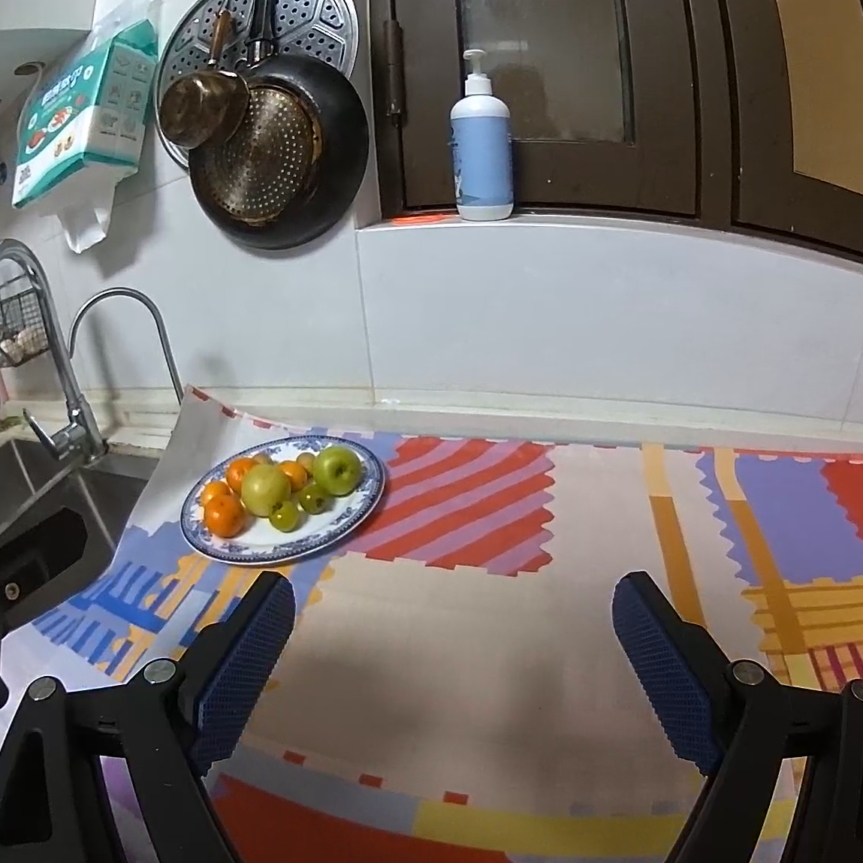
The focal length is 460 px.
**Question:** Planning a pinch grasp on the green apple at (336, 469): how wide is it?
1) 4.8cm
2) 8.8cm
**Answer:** 1

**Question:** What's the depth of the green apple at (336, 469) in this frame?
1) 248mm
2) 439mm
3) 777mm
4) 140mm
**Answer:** 2

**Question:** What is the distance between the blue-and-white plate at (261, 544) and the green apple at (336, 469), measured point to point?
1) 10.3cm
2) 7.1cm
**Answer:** 1

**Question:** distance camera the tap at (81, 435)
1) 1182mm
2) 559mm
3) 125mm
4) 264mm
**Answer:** 2

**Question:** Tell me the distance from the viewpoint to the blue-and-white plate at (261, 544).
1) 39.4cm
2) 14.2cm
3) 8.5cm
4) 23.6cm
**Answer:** 1

